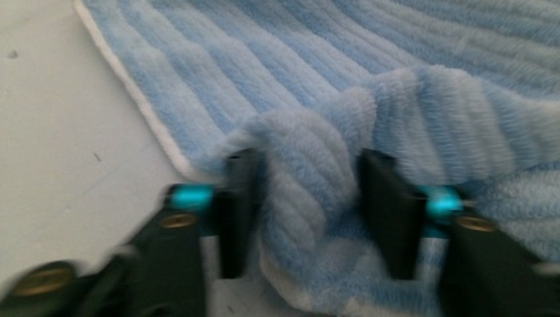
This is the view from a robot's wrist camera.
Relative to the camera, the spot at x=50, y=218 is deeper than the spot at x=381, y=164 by 2.6 cm.
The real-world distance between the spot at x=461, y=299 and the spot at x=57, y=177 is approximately 15.1 cm.
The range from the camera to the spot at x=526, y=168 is 9.2 cm.
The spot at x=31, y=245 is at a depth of 11.0 cm.
